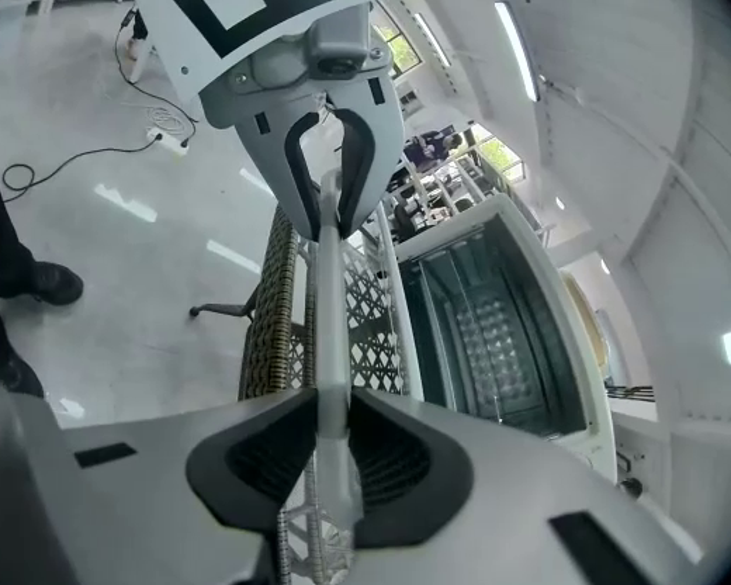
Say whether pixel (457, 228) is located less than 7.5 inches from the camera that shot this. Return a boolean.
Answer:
false
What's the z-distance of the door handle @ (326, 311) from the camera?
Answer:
roughly 13.9 centimetres
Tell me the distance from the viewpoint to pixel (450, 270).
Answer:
roughly 42.7 centimetres
